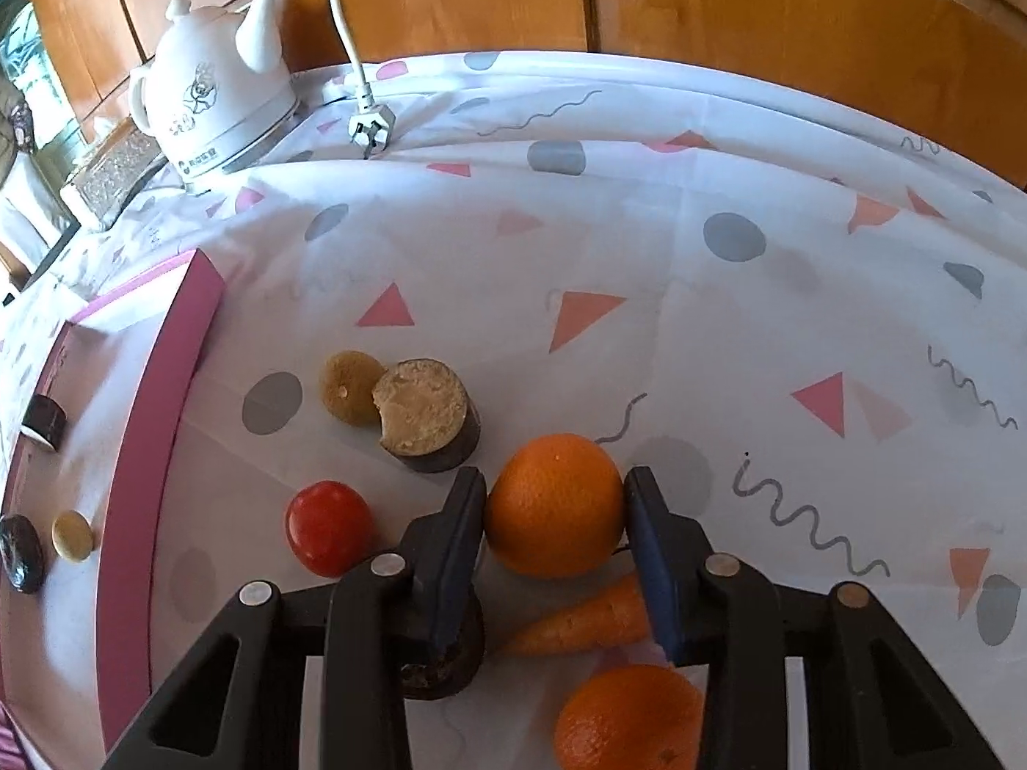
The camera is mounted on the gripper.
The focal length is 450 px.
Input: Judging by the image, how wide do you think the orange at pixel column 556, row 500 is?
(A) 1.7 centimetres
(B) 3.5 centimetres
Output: B
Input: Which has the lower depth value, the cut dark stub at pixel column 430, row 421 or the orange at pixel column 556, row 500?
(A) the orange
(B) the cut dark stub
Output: A
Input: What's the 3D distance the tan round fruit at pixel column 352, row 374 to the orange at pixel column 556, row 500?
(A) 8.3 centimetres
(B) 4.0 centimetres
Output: A
